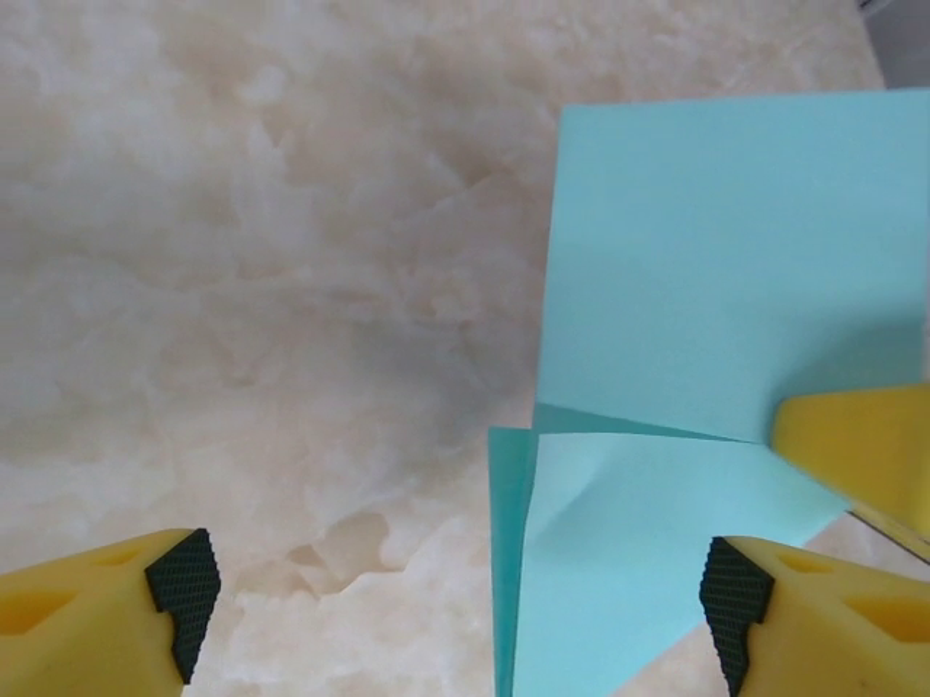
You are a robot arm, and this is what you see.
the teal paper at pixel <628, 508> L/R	Right
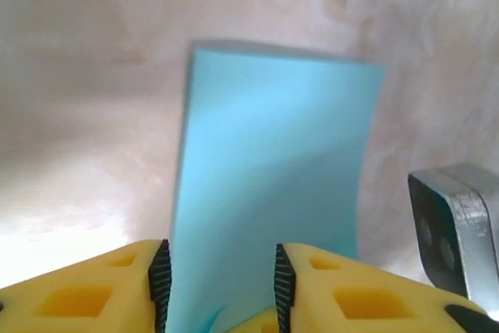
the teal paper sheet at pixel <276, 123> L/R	Right
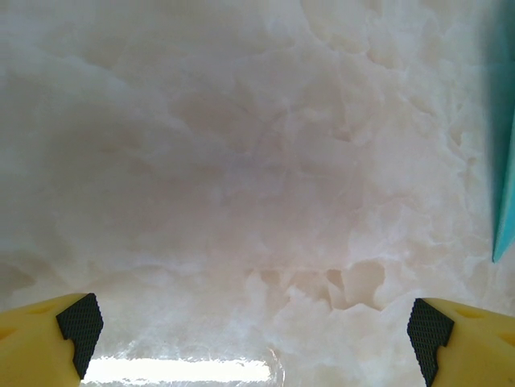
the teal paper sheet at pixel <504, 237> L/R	Right
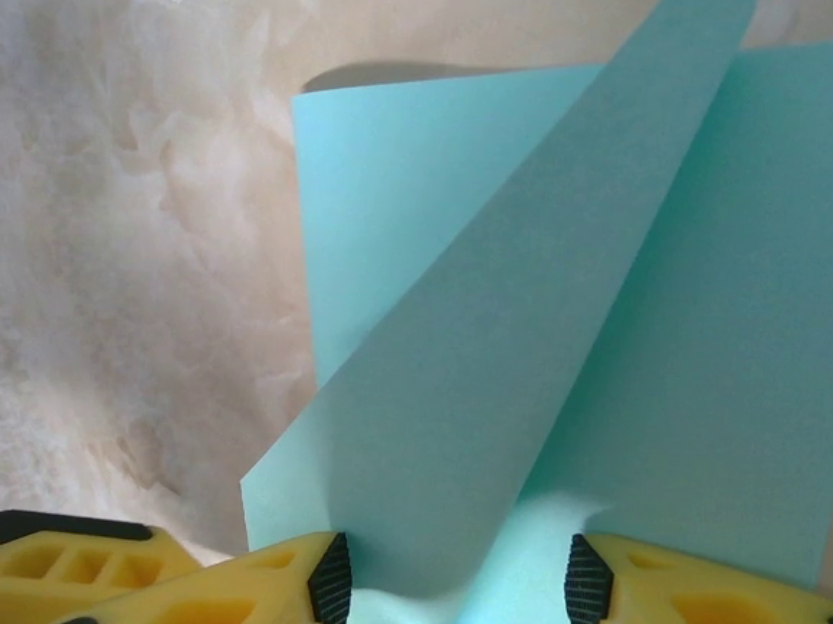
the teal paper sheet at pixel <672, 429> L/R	Right
